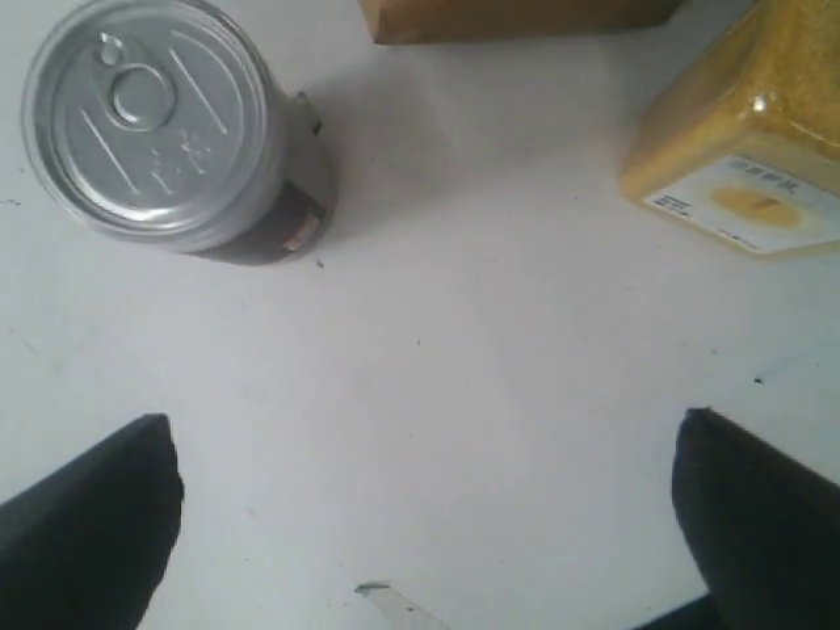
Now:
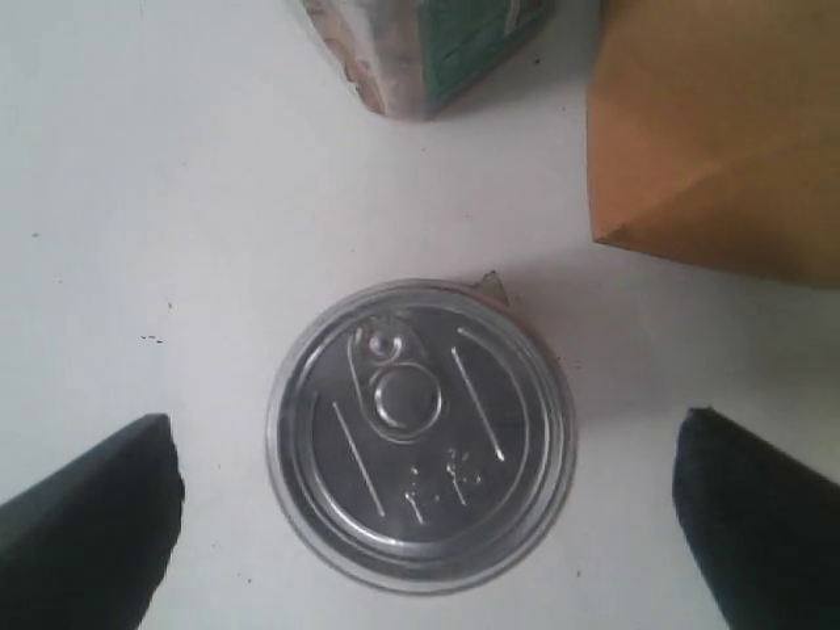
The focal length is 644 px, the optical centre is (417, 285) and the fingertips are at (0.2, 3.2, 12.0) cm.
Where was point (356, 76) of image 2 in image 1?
out of view
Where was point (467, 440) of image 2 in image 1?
[196, 124]
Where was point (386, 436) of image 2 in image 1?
[128, 128]
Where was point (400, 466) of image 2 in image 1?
[144, 151]
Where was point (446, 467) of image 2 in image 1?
[181, 146]
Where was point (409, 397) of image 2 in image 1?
[141, 95]
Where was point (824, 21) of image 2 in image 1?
out of view
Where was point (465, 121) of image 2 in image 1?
out of view
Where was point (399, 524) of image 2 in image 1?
[151, 196]
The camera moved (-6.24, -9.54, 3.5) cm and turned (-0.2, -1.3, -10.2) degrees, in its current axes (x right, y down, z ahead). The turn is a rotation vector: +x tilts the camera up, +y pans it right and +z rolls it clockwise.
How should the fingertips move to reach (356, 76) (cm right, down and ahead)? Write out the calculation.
In image 1: out of view, so can't triangulate
Depth by eye ≈ 24.8 cm
Right of the camera = (x − centre x) × depth ÷ focal length = (356 − 417) × 24.8 ÷ 644 = -2.3 cm
Down from the camera = (y − centre y) × depth ÷ focal length = (76 − 285) × 24.8 ÷ 644 = -8.0 cm
From the fingertips = (right, down, depth) − fingertips = (-2.3, -8.0, 24.8) − (0.2, 3.2, 12.0) = (-2.5, -11.2, 12.8) cm
Between the fingers? no
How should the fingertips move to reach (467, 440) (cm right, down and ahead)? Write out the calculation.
In image 1: (196, 124)
Lens distortion: small
With the camera's turn undone = (196, 124) rotated by (0.2, 1.3, 10.2) degrees = (244, 88)
Disparity in y = 88 − 440 = -352 px
Pixels from centre = 88 − 285 = -197 px
Depth = (focal length × move down − pixels from centre × move ahead) ÷ disparity = (644 × (-9.54) − (-197) × 3.5) ÷ (-352) = (-6143.76 − (-689.5)) ÷ (-352) = -5454.26 ÷ (-352) = 15.5 cm
Right of the camera = (x − centre x) × depth ÷ focal length = (467 − 417) × 15.5 ÷ 644 = 1.2 cm
Down from the camera = (y − centre y) × depth ÷ focal length = (440 − 285) × 15.5 ÷ 644 = 3.7 cm
From the fingertips = (right, down, depth) − fingertips = (1.2, 3.7, 15.5) − (0.2, 3.2, 12.0) = (1.0, 0.5, 3.5) cm
Between the fingers? no
